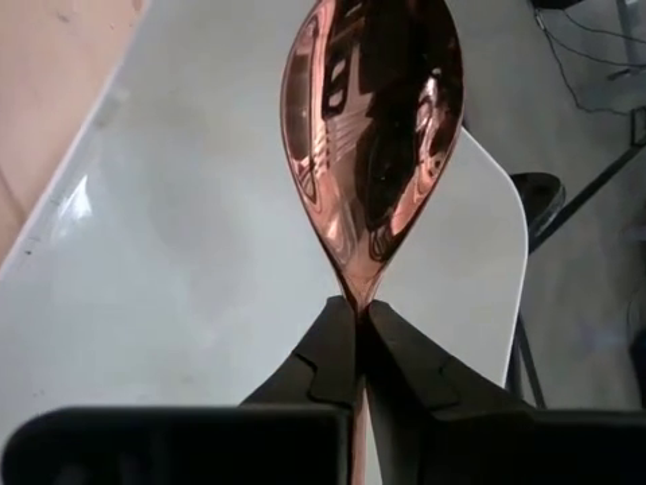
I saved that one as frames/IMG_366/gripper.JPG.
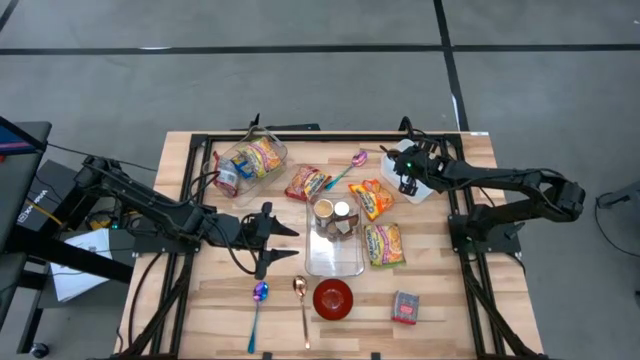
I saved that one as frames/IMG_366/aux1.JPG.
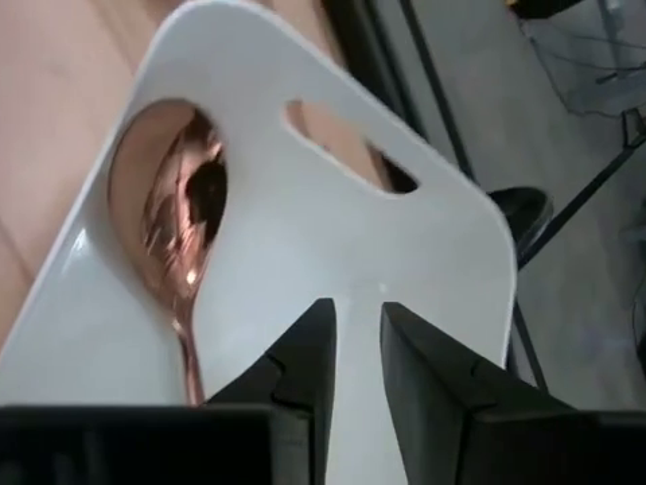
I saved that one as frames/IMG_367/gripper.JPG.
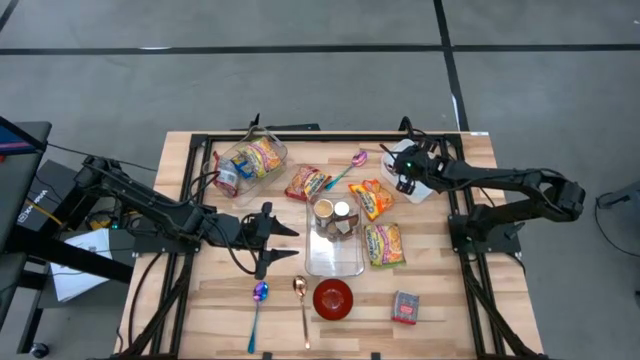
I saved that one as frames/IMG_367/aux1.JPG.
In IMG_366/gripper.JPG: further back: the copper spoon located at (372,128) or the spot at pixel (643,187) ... The spot at pixel (643,187).
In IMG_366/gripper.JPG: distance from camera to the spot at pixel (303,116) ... 9.3 cm.
